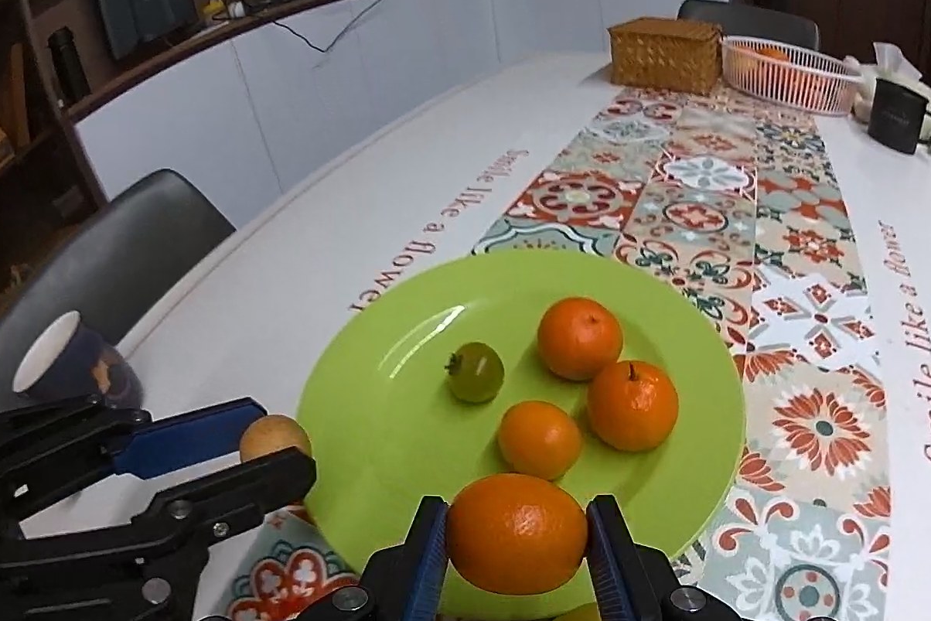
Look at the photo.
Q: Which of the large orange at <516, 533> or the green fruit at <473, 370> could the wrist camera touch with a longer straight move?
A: the green fruit
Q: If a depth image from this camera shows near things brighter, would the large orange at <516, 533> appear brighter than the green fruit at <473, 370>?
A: yes
